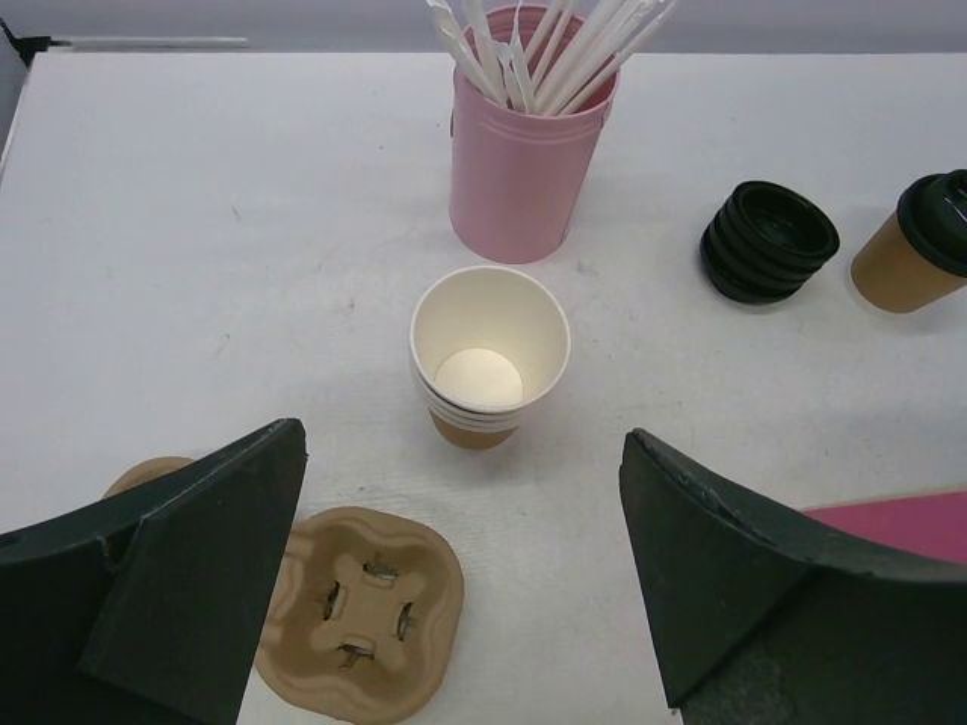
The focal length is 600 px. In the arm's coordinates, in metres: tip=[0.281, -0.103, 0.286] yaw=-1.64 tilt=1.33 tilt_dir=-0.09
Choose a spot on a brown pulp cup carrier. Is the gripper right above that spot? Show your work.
Brown pulp cup carrier: at (367, 600)
Spot straight below the gripper: (442, 556)
Offset right in the picture ≈ -0.044 m
Offset up in the picture ≈ -0.021 m
Picture right, in the arm's axes = (cos(yaw), sin(yaw)) = (cos(-1.64), sin(-1.64)) = (-0.069, -0.998)
Picture up, in the arm's axes = (-sin(yaw), cos(yaw)) = (0.998, -0.069)
Move = offset right × picture right + offset up × picture up = -0.044 × (-0.069, -0.998) + (-0.021) × (0.998, -0.069) = (-0.018, 0.045) m
Target = tip + move = (0.281, -0.103) + (-0.018, 0.045) = (0.263, -0.058) m
Distance to move = √((-0.018)² + 0.045²) = 0.048 m
Lined up (within 0.02 m)? 0.048 ≥ 0.02, so no
